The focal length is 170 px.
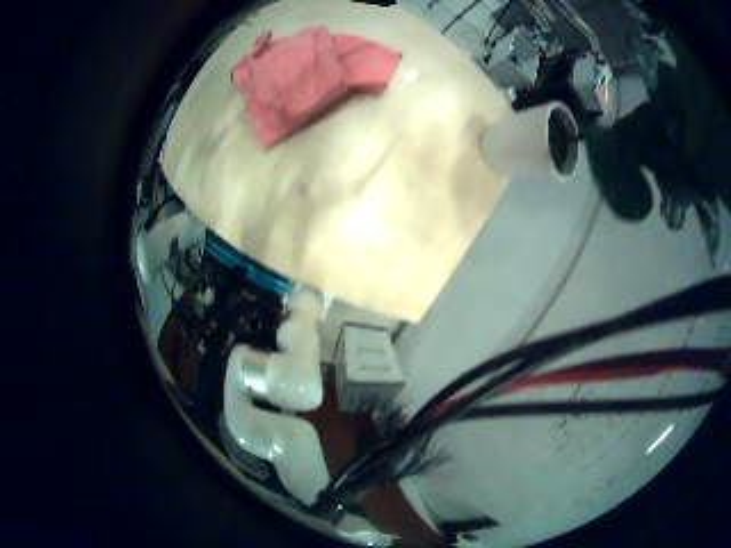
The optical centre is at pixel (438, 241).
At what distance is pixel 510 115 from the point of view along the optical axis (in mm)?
355

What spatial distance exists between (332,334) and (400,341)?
0.571 meters

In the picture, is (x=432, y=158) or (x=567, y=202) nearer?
(x=432, y=158)

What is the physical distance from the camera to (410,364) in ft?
3.503

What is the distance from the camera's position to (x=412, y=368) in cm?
102.9

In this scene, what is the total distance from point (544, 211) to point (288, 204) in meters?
1.048

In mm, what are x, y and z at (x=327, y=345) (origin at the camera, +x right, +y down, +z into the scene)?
(-946, 896, 1159)

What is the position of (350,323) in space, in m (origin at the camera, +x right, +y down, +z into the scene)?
(-0.690, 0.644, 1.179)

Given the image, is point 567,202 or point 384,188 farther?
point 567,202

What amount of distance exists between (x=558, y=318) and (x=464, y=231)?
0.555m

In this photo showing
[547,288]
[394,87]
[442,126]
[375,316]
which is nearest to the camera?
[394,87]

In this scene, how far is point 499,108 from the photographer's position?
1.401ft

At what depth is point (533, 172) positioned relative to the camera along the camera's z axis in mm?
356

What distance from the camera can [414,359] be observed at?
41.55 inches

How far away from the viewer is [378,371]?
915 millimetres

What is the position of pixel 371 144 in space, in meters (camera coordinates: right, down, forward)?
(-0.148, -0.213, 0.333)

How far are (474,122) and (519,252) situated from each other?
2.215ft

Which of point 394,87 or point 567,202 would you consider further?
point 567,202

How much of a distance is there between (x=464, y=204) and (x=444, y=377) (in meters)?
0.973

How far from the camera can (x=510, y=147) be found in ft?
1.146

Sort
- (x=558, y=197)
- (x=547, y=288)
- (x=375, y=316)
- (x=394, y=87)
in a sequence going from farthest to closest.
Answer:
(x=375, y=316)
(x=558, y=197)
(x=547, y=288)
(x=394, y=87)

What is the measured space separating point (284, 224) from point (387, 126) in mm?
321

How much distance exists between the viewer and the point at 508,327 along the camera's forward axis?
2.400ft
